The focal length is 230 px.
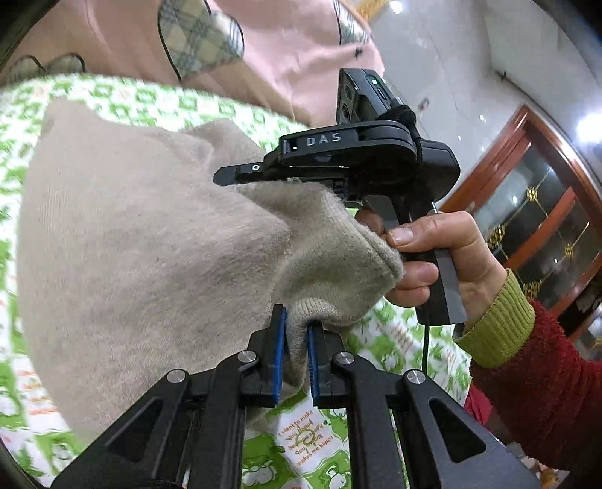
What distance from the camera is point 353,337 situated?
0.689 feet

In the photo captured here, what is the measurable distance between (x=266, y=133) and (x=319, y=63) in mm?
307

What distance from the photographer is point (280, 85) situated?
0.43 metres

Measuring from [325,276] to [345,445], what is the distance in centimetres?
14.2

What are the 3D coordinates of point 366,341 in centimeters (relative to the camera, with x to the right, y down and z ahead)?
(7.0, 8.8, 21.2)

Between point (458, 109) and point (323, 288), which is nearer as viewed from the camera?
point (323, 288)

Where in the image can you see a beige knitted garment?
(150, 240)

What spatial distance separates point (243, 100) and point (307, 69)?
195 millimetres

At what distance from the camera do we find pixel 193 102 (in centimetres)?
31.6

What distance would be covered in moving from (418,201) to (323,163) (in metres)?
0.07

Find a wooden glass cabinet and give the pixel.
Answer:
(534, 210)

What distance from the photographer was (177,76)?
0.30m

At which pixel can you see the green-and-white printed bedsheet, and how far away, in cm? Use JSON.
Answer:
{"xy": [309, 447], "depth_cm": 12.4}

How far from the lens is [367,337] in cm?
21.7

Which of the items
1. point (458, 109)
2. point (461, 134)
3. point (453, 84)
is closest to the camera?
point (453, 84)

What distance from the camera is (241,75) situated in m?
0.36

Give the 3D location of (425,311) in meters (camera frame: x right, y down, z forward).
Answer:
(0.093, 0.042, 0.146)

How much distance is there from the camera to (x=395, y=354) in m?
0.21

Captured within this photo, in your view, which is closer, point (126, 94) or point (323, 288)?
point (323, 288)

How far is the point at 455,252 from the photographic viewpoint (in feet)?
0.44
